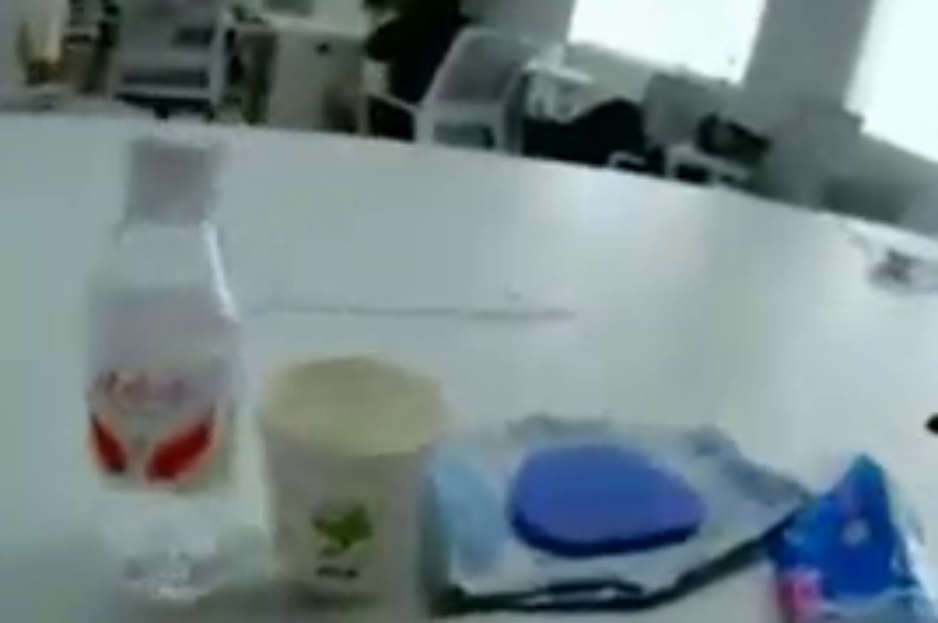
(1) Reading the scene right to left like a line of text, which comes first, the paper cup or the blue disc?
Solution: the blue disc
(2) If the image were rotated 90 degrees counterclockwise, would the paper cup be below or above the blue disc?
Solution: below
